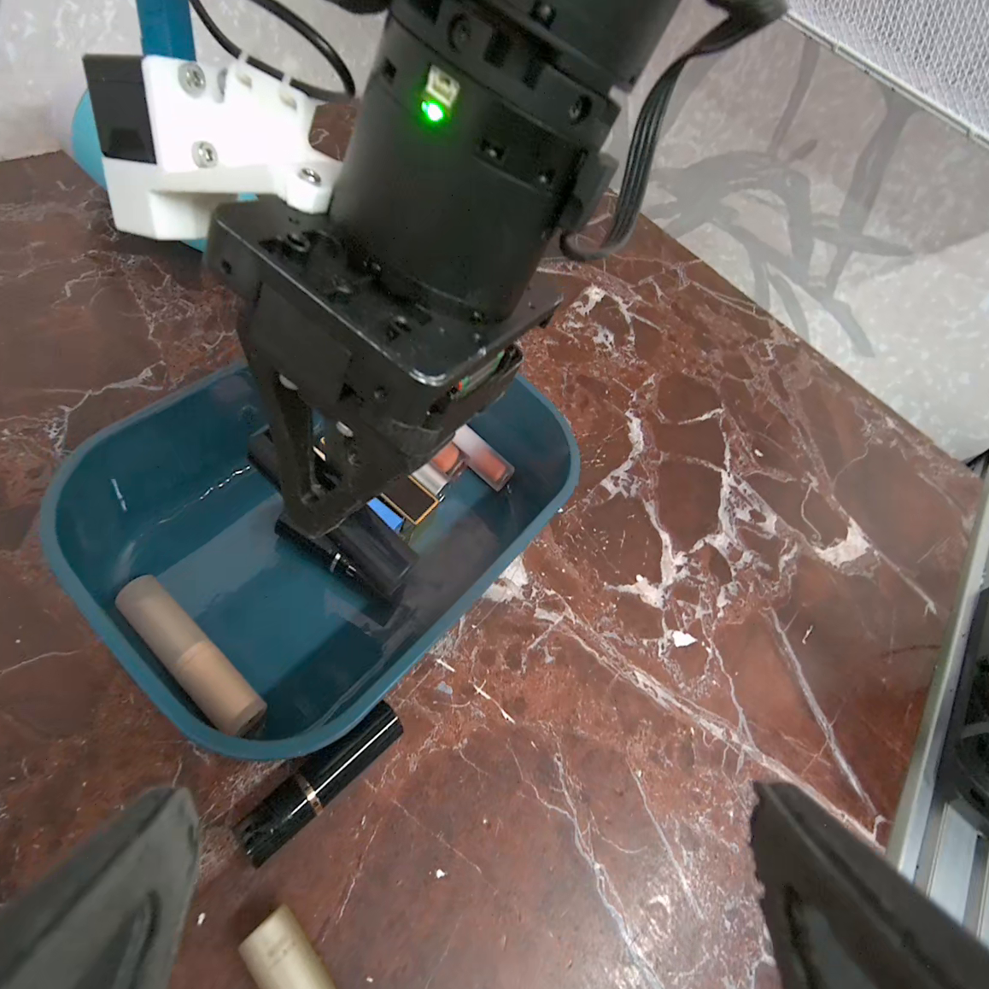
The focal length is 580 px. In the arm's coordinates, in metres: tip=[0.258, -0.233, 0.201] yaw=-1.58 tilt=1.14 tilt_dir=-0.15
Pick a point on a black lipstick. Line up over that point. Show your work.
Black lipstick: at (318, 793)
Going straight down, the gripper lands at: (342, 901)
Error right in the image ≈ -0.016 m
Error up in the image ≈ 0.035 m
Image right, in the arm's axes = (cos(yaw), sin(yaw)) = (cos(-1.58), sin(-1.58)) = (-0.009, -1.000)
Image up, in the arm's axes = (-sin(yaw), cos(yaw)) = (1.000, -0.009)
Move = error right * image right + error up * image up = -0.016 * (-0.009, -1.000) + 0.035 * (1.000, -0.009) = (0.035, 0.016) m
New position = tip + move = (0.258, -0.233) + (0.035, 0.016) = (0.293, -0.217) m
Distance to move = sqrt(0.035^2 + 0.016^2) = 0.038 m
Already lined up (within 0.02 m)? 0.038 >= 0.02, so no
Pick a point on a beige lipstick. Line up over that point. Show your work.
Beige lipstick: at (287, 956)
Going straight down, the gripper lands at: (342, 901)
Error right in the image ≈ -0.020 m
Error up in the image ≈ -0.017 m
Image right, in the arm's axes = (cos(yaw), sin(yaw)) = (cos(-1.58), sin(-1.58)) = (-0.009, -1.000)
Image up, in the arm's axes = (-sin(yaw), cos(yaw)) = (1.000, -0.009)
Move = error right * image right + error up * image up = -0.020 * (-0.009, -1.000) + (-0.017) * (1.000, -0.009) = (-0.017, 0.020) m
New position = tip + move = (0.258, -0.233) + (-0.017, 0.020) = (0.241, -0.213) m
Distance to move = sqrt((-0.017)^2 + 0.020^2) = 0.026 m
Already lined up (within 0.02 m)? 0.026 >= 0.02, so no
